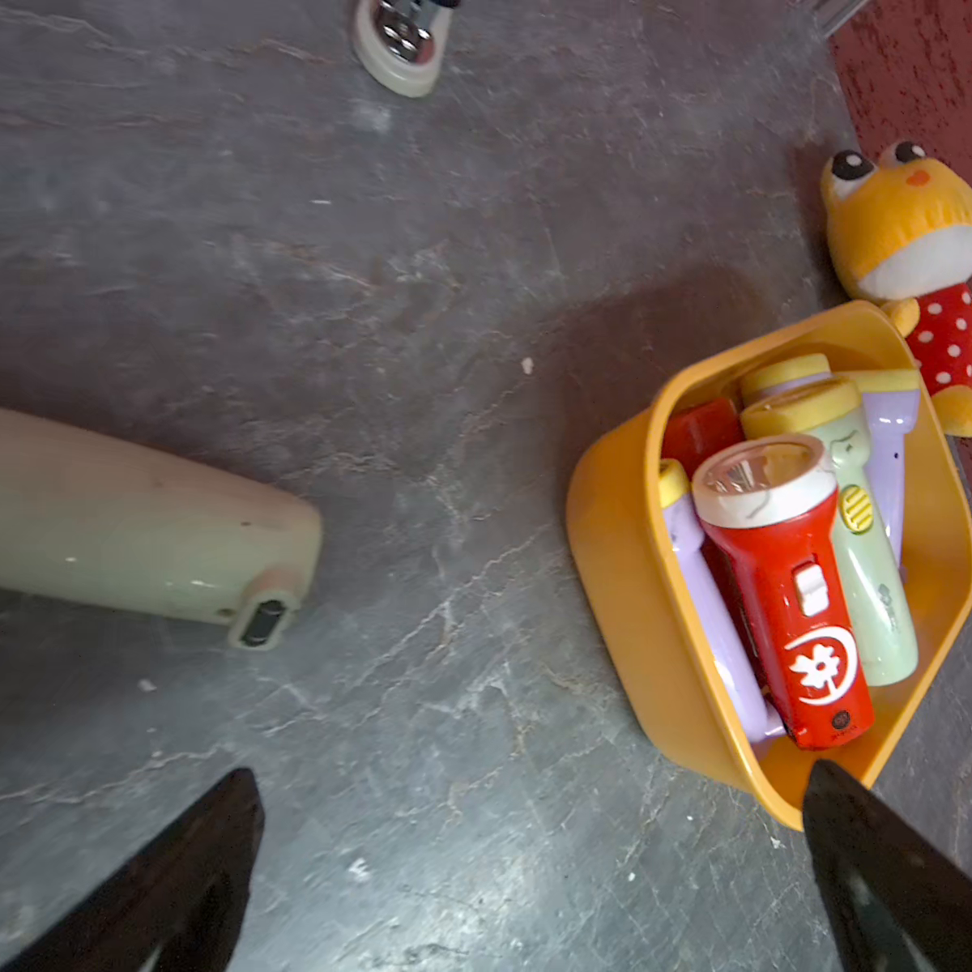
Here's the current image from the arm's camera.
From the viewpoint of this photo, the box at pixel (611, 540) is 20.0 centimeters away.
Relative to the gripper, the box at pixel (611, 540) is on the right.
